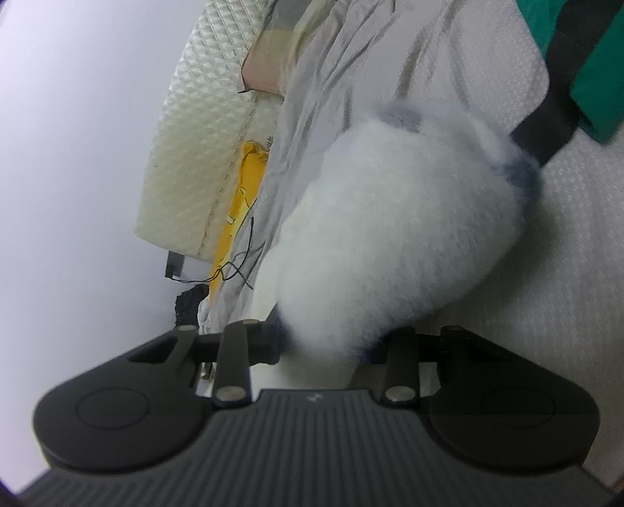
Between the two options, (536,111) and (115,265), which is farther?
(115,265)

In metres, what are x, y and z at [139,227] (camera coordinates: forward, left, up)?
(1.235, 0.886, 0.092)

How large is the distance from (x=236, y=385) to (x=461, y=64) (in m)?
0.293

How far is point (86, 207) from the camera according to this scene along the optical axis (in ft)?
3.847

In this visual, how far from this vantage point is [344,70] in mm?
530

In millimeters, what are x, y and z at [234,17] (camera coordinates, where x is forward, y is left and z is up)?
(862, 340, 919)

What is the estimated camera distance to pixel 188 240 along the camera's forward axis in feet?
4.233

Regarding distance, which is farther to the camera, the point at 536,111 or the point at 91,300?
the point at 91,300

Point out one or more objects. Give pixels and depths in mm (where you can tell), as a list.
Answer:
- white textured bedspread (566, 273): 108 mm
- black strap (582, 56)

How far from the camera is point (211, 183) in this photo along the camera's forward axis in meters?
1.181

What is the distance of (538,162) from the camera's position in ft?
0.426

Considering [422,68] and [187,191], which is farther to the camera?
[187,191]

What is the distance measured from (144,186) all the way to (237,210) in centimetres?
52.9

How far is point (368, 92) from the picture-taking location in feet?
1.337

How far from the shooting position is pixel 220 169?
115.9cm

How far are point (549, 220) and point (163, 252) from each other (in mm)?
1595

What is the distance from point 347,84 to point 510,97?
1.342 feet

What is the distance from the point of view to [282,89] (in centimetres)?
89.6
